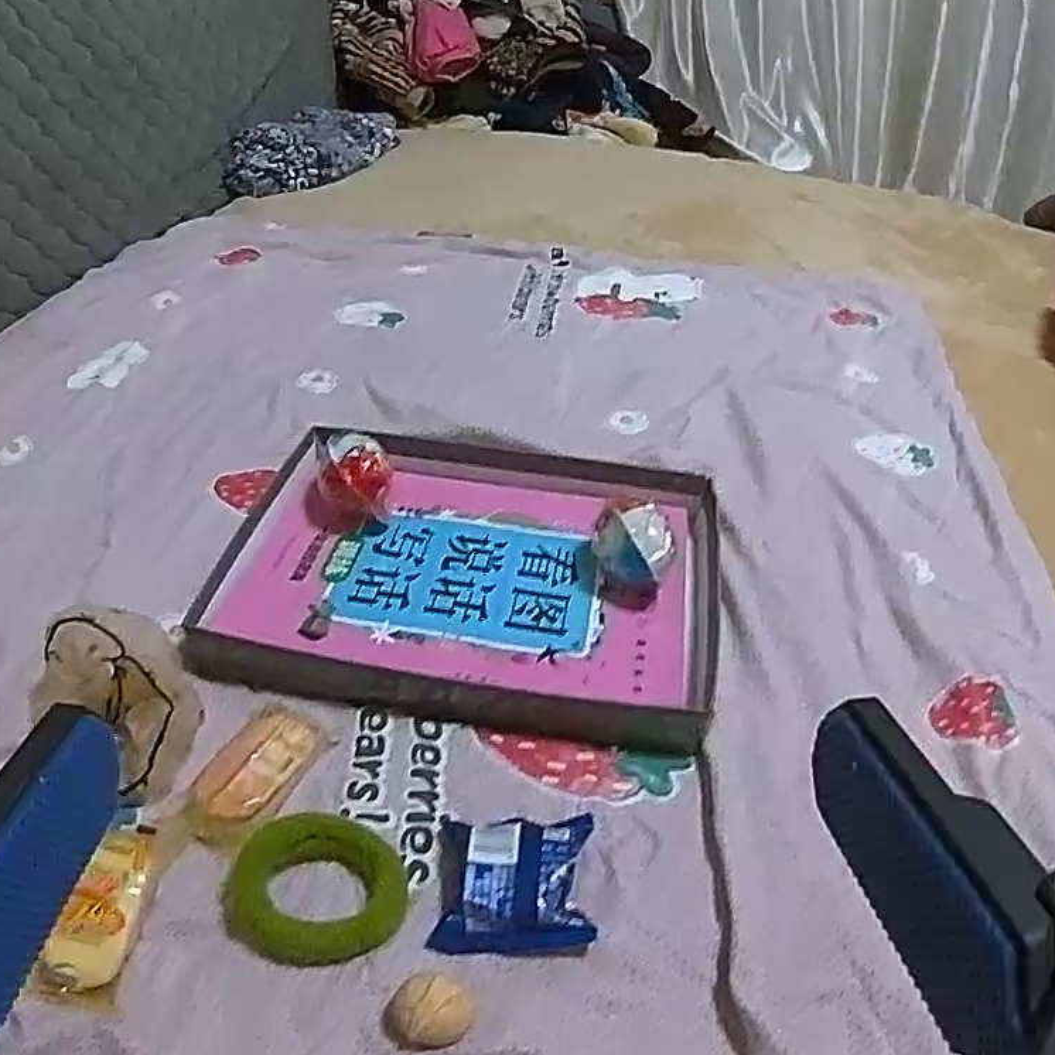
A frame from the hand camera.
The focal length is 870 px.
relative to the pink-lined tray @ column 467, row 605, is the blue snack @ column 506, row 880 down or up in the photo
down
Do you think the pink-lined tray @ column 467, row 605 is narrow enough for the gripper fingers if they open to 80 cm? (yes/no)
yes
Hey, can you tell me whether the pink-lined tray @ column 467, row 605 is closer to the camera or farther from it than the blue snack @ column 506, row 880?
farther
